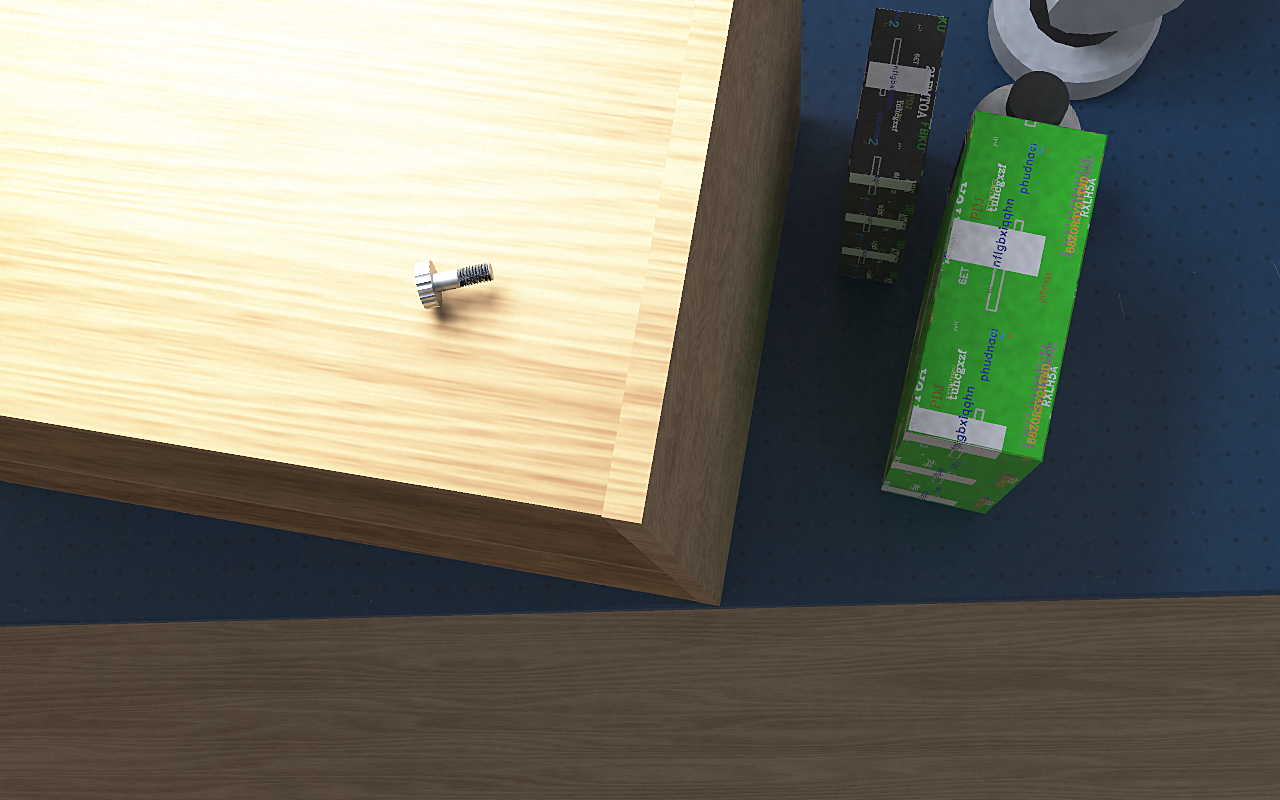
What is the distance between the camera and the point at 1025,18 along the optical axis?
35.34 inches

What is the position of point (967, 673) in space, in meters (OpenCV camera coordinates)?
(0.342, 0.286, 1.550)

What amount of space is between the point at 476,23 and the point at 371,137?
0.049 metres

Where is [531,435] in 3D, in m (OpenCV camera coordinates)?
(-0.032, 0.011, 0.444)

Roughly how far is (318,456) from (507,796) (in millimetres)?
1195

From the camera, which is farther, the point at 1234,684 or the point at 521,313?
the point at 1234,684

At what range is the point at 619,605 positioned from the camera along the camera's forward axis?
2.923 feet

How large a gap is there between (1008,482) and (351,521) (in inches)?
15.57

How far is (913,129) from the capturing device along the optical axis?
2.403 feet

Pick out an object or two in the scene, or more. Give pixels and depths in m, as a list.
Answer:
- bolt [446,280]: 0.446 m

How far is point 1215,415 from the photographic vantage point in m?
0.876

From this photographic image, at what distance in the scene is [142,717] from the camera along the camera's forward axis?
1.631 metres

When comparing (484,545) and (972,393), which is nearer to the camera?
(972,393)

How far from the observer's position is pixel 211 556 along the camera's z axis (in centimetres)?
92.3

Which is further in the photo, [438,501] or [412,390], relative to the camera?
[438,501]

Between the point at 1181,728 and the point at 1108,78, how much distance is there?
0.865 m

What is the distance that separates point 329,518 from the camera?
90.7 centimetres

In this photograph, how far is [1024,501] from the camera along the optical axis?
34.56 inches
